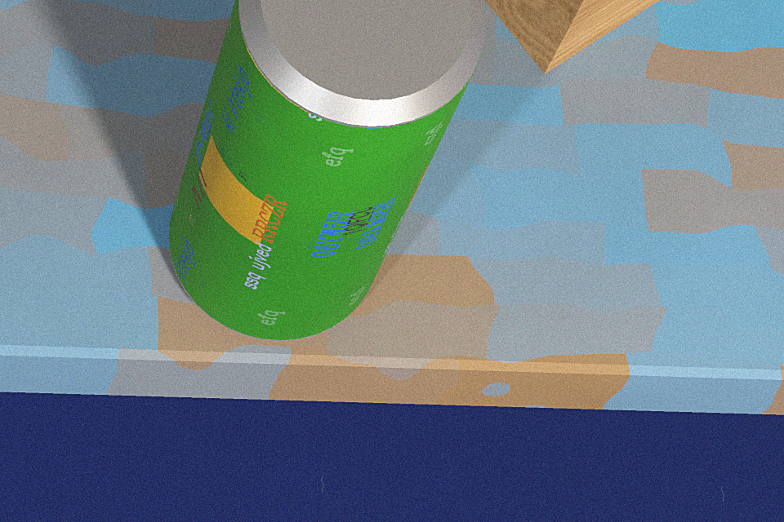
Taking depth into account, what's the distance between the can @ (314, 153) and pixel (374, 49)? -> about 1.1 inches
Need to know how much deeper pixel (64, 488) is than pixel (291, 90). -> about 37.1 inches
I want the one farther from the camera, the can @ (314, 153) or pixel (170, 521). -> pixel (170, 521)
